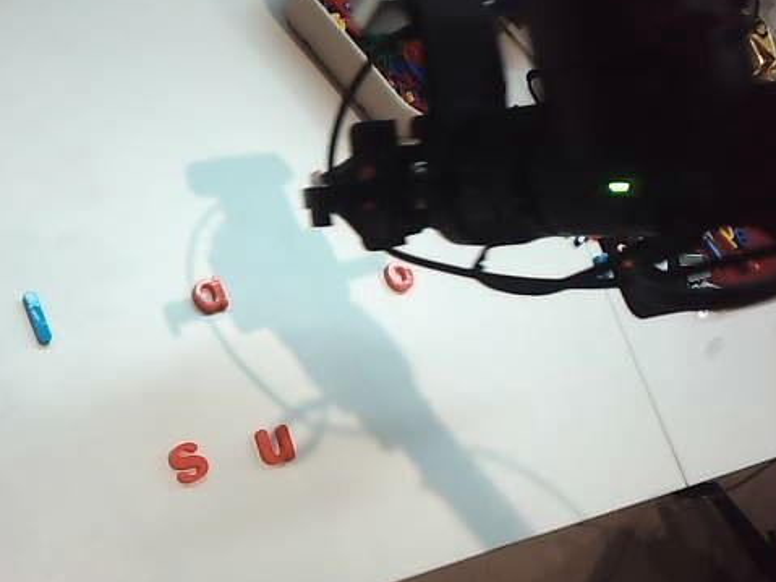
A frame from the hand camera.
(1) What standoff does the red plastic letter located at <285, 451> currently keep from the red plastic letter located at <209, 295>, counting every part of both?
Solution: 8.3 cm
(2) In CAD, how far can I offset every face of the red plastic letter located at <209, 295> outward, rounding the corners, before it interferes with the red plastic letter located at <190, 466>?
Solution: 9.0 cm
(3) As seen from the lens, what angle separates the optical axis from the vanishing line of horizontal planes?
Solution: 47°
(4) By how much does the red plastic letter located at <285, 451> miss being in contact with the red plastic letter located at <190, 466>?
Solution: 3.5 cm
